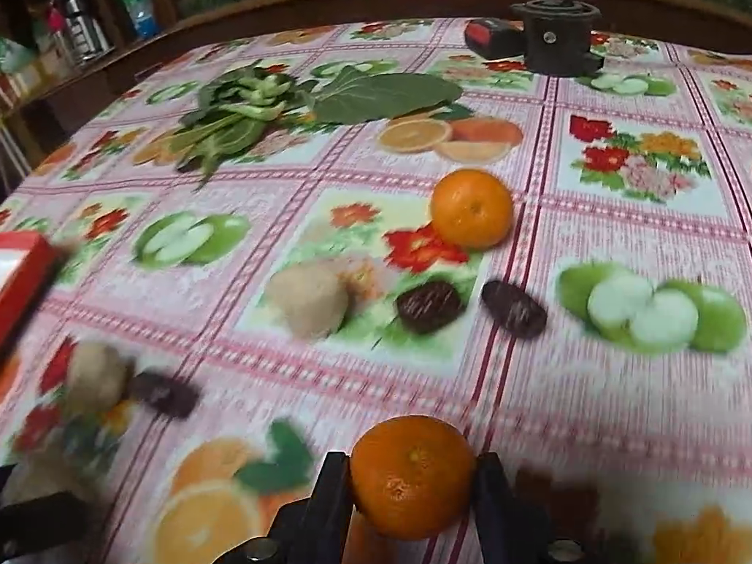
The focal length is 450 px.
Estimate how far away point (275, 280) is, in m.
0.166
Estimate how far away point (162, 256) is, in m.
0.222
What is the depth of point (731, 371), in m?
0.140
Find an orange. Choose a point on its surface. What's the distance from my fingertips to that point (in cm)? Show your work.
Where the fingertips would meet: at (410, 473), depth ≈ 12.9 cm
Orange: at (412, 475), depth ≈ 10.3 cm
Forward = object depth − fingertip depth = 10.3 − 12.9 = -2.6 cm
Right of the fingertips ≈ 0.0 cm
Down from the fingertips ≈ -0.7 cm
Total distance = √(forward² + right² + down²) = √((-2.6)² + 0.0² + (-0.7)²) = 2.7 cm
